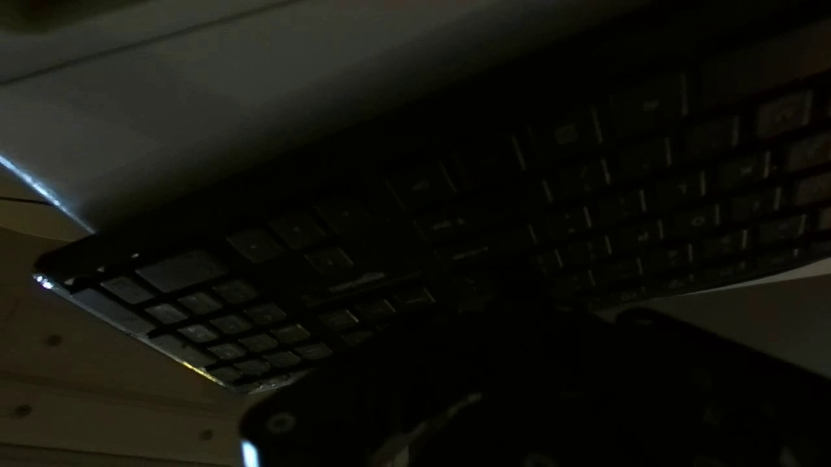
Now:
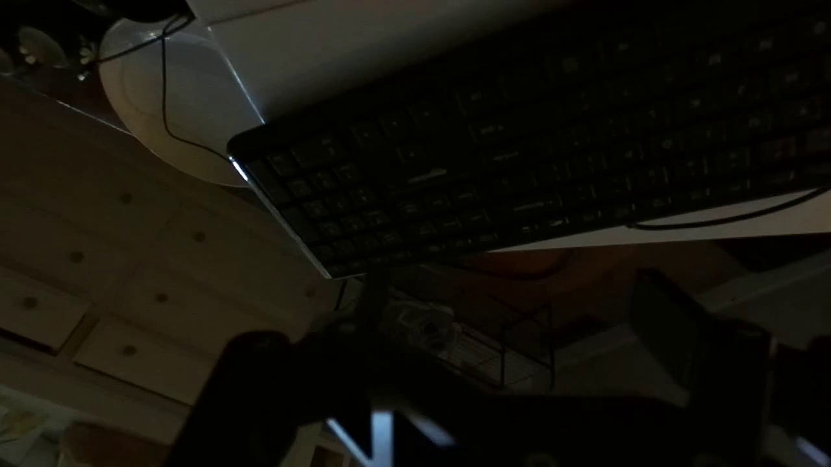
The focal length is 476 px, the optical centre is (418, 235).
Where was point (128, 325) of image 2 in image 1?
[18, 383]
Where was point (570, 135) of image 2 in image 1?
[563, 221]
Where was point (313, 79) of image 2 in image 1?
[151, 170]
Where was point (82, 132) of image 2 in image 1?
out of view
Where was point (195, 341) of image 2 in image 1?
[107, 383]
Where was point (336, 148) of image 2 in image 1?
[211, 266]
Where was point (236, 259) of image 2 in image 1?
hidden
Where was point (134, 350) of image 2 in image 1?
[30, 410]
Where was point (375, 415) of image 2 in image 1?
on the gripper
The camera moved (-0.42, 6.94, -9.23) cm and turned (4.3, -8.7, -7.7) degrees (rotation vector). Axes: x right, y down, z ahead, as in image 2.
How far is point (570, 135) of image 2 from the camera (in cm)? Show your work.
Match in image 1: (563, 221)
Lens distortion: small
With the camera's turn undone = (563, 221) rotated by (-4.3, 8.7, 7.7) degrees = (645, 283)
Disparity in y = 283 - 135 = 148 px
Pixels from centre = 283 - 235 = 48 px
Depth = (focal length * move down - pixels from centre * move ahead) / disparity = (476 * 6.94 - 48 * (-9.23)) / 148 = (3303.44 - (-443.04)) / 148 = 3746.48 / 148 = 25.3 cm
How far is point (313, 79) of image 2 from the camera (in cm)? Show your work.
Match in image 1: (151, 170)
Lens distortion: small
With the camera's turn undone = (151, 170) rotated by (-4.3, 8.7, 7.7) degrees = (249, 181)
Disparity in y = 181 - 79 = 102 px
Pixels from centre = 181 - 235 = -54 px
Depth = (focal length * move down - pixels from centre * move ahead) / disparity = (476 * 6.94 - (-54) * (-9.23)) / 102 = (3303.44 - 498.42) / 102 = 2805.02 / 102 = 27.5 cm
